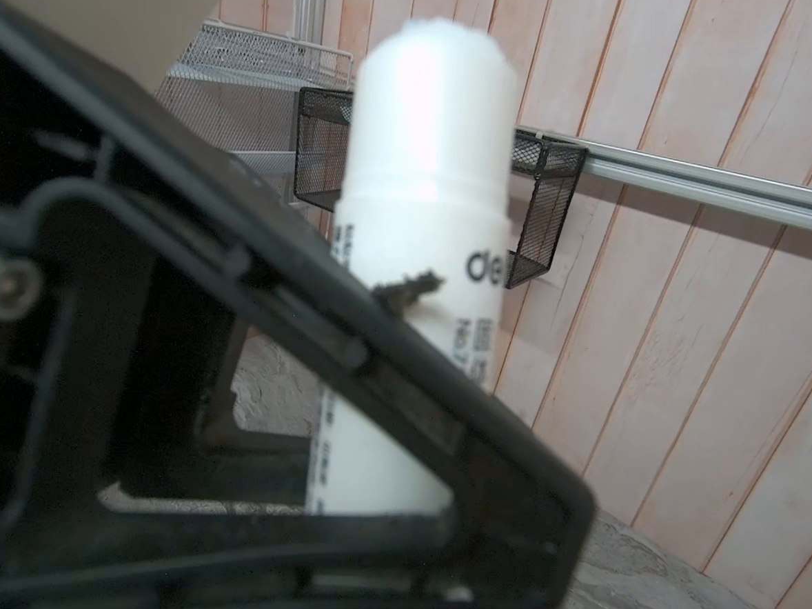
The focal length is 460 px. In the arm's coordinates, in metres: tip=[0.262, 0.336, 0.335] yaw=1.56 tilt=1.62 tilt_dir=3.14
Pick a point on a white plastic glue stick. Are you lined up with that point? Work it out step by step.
White plastic glue stick: pixel (423, 207)
Going straight down, the gripper lands at: (364, 573)
Error right in the image ≈ -0.002 m
Error up in the image ≈ -0.009 m, ignoring height (the point only appears above the landing spot because of the viewpoint)
Image right, in the arm's axes = (cos(yaw), sin(yaw)) = (cos(1.56), sin(1.56)) = (0.011, 1.000)
Image up, in the arm's axes = (-sin(yaw), cos(yaw)) = (-1.000, 0.011)
Move = error right × image right + error up × image up = -0.002 × (0.011, 1.000) + (-0.009) × (-1.000, 0.011) = (0.009, -0.002) m
Goal = tip + move = (0.262, 0.336) + (0.009, -0.002) = (0.271, 0.334) m
Length of the move = √(0.009² + (-0.002)²) = 0.009 m
Lined up (within 0.02 m)? 0.009 < 0.02, so yes
